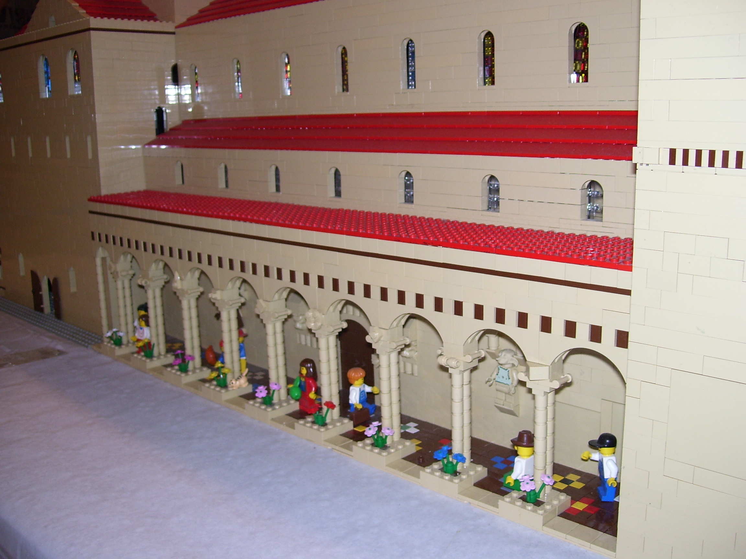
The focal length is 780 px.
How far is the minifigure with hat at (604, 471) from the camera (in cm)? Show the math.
Endpoints: (602, 433), (606, 502)
True size ~ 4.3 cm
Size in the image = sqrt((606 - 602)**2 + (502 - 433)**2) = 69 px
Depth = focal length * true size / size in the image = 780 * 4.3 / 69 = 48.6 cm
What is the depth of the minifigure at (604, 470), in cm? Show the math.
Endpoints: (602, 433), (606, 502)
True size ~ 4.3 cm
Size in the image = sqrt((606 - 602)**2 + (502 - 433)**2) = 69 px
Depth = focal length * true size / size in the image = 780 * 4.3 / 69 = 48.6 cm
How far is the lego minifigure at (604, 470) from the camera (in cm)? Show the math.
Endpoints: (601, 433), (605, 502)
True size ~ 4.3 cm
Size in the image = sqrt((605 - 601)**2 + (502 - 433)**2) = 69 px
Depth = focal length * true size / size in the image = 780 * 4.3 / 69 = 48.6 cm
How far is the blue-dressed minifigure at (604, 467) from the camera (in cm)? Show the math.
Endpoints: (603, 432), (607, 502)
True size ~ 4.3 cm
Size in the image = sqrt((607 - 603)**2 + (502 - 432)**2) = 70 px
Depth = focal length * true size / size in the image = 780 * 4.3 / 70 = 47.9 cm
